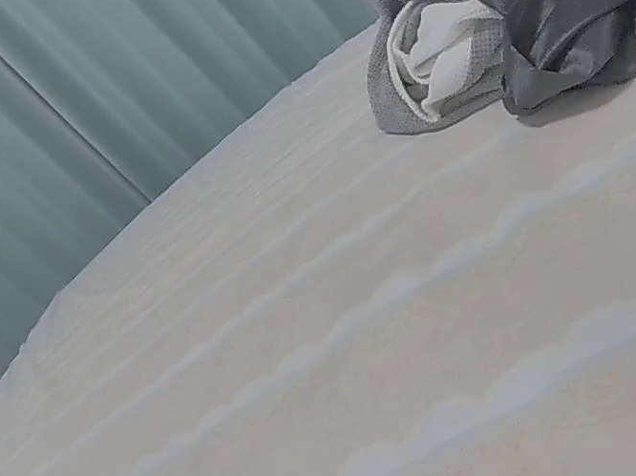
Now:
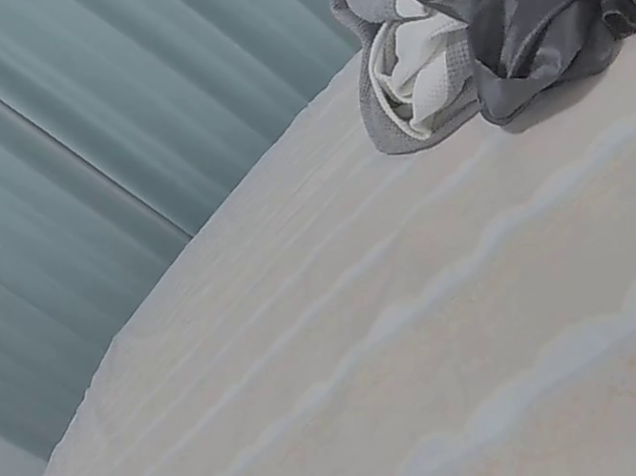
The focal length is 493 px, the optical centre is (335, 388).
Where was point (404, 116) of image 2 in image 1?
[416, 96]
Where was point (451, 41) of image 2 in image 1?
[479, 28]
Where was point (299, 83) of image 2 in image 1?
[280, 59]
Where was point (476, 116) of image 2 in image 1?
[492, 106]
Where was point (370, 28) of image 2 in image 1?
[392, 4]
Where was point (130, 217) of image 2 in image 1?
[89, 171]
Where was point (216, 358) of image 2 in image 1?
[180, 316]
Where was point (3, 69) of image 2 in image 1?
out of view
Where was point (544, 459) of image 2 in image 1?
[578, 429]
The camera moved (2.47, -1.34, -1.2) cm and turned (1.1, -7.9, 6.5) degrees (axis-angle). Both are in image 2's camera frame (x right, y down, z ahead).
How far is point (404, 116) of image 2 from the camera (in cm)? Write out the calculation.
In image 1: (416, 96)
Lens distortion: too large to triangulate
Estimated depth ≈ 30.1 cm
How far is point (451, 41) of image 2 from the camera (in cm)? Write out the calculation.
In image 1: (479, 28)
Lens distortion: too large to triangulate
Estimated depth ≈ 24.0 cm
